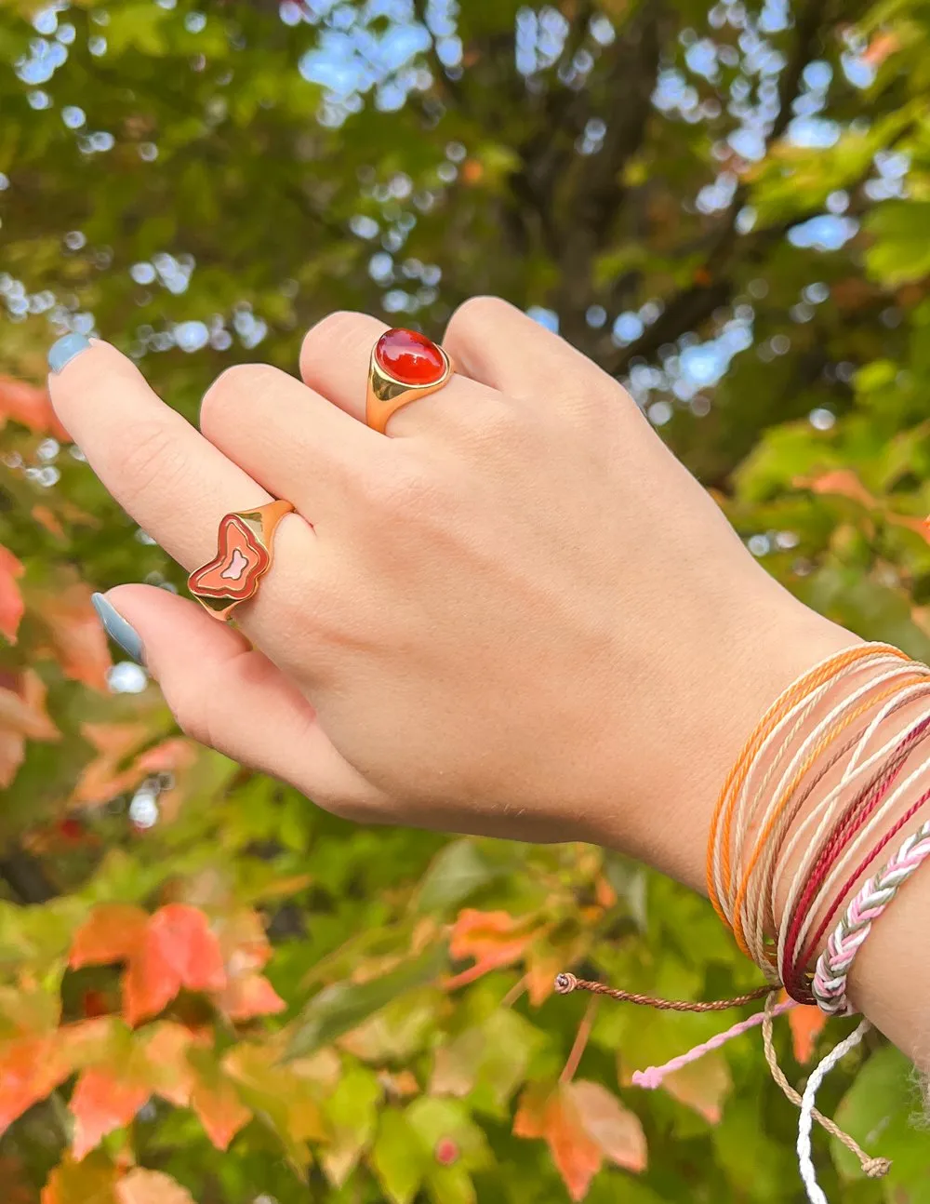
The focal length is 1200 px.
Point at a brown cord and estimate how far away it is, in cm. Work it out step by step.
Pixel: (650, 1000)
Opposite edges: (556, 986), (761, 998)
Size in the image = √((761 - 556)² + (998 - 986)²) = 205 px
True size ≈ 4.1 cm
Distance = focal length × true size / size in the image = 1200 × 4.1 / 205 = 24.0 cm
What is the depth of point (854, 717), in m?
0.220
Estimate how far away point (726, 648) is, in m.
0.236
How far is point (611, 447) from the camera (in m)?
0.259
